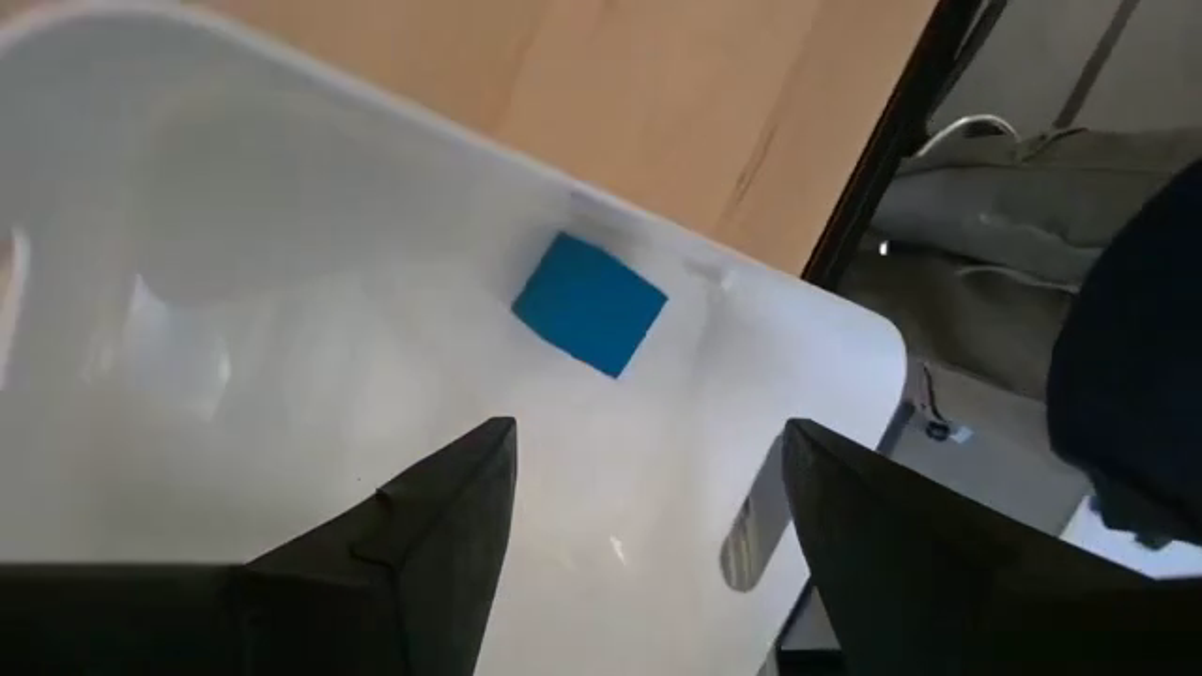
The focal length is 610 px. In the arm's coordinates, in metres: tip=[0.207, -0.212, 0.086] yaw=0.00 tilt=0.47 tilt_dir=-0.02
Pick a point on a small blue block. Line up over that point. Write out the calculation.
Small blue block: pixel (590, 307)
Spot straight below the gripper: (497, 307)
Gap right in the picture ~ 0.021 m
Gap up in the picture ~ 0.003 m
Picture right, in the arm's axes = (cos(yaw), sin(yaw)) = (cos(0.00), sin(0.00)) = (1.000, 0.000)
Picture up, in the arm's axes = (-sin(yaw), cos(yaw)) = (0.000, 1.000)
Move = gap right * picture right + gap up * picture up = 0.021 * (1.000, 0.000) + 0.003 * (0.000, 1.000) = (0.021, 0.003) m
New position = tip + move = (0.207, -0.212) + (0.021, 0.003) = (0.228, -0.209) m
Distance to move = sqrt(0.021**2 + 0.003**2) = 0.021 m
Lined up before the move (within 0.02 m)? 0.021 >= 0.02, so no
